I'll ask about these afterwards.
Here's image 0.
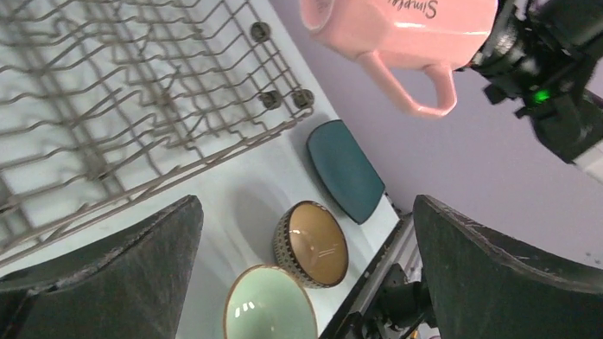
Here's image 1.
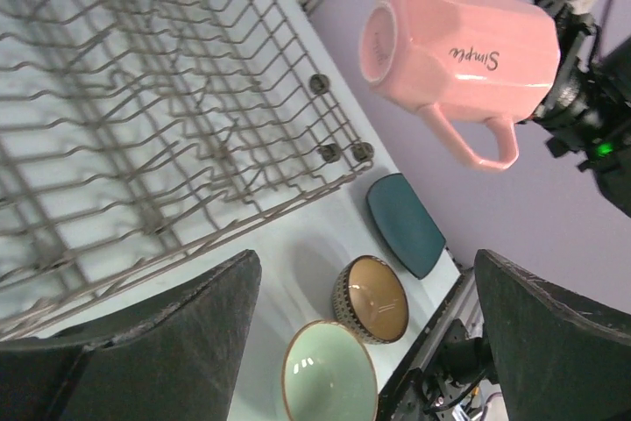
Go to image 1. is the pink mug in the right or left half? right
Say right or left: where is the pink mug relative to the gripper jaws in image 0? right
